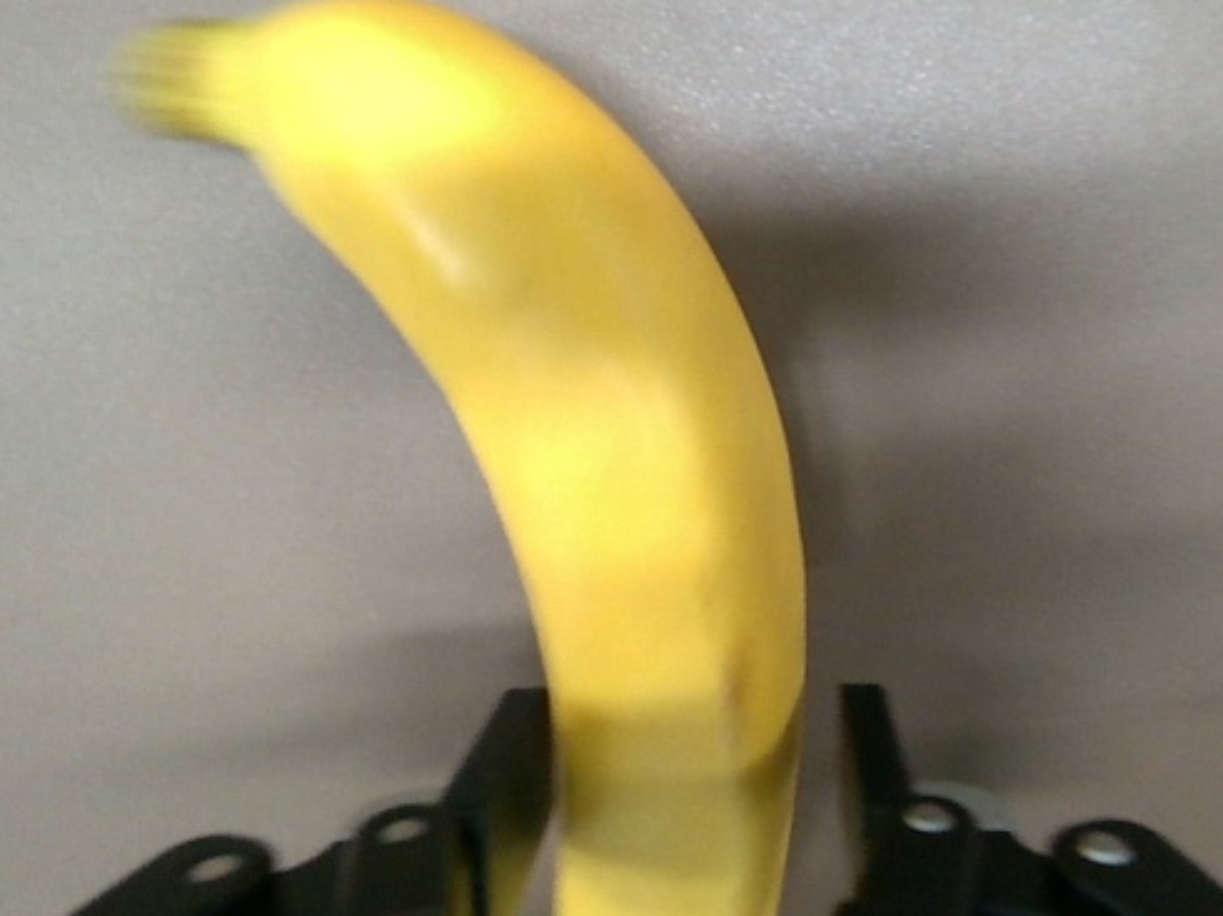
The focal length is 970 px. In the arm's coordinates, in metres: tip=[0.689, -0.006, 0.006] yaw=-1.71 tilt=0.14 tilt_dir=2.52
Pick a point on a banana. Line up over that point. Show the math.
Banana: pixel (597, 413)
Going straight down, the gripper lands at: (695, 738)
Gap right in the image ≈ -0.005 m
Gap up in the image ≈ 0.066 m
Image right, in the arm's axes = (cos(yaw), sin(yaw)) = (cos(-1.71), sin(-1.71)) = (-0.139, -0.990)
Image up, in the arm's axes = (-sin(yaw), cos(yaw)) = (0.990, -0.139)
Move = gap right × image right + gap up × image up = -0.005 × (-0.139, -0.990) + 0.066 × (0.990, -0.139) = (0.066, -0.004) m
Target = tip + move = (0.689, -0.006) + (0.066, -0.004) = (0.755, -0.010) m
Length of the move = √(0.066² + (-0.004)²) = 0.066 m
Lined up already (within 0.02 m)? 0.066 ≥ 0.02, so no
